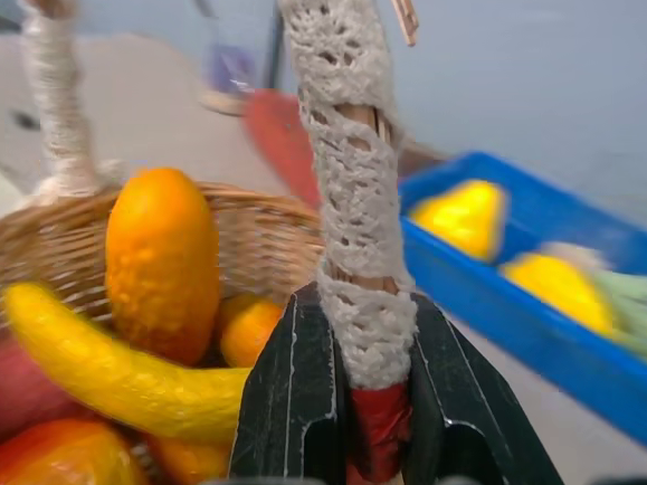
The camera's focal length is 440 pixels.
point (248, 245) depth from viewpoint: 10.1 in
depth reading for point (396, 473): 2.8 in
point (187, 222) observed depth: 7.0 in
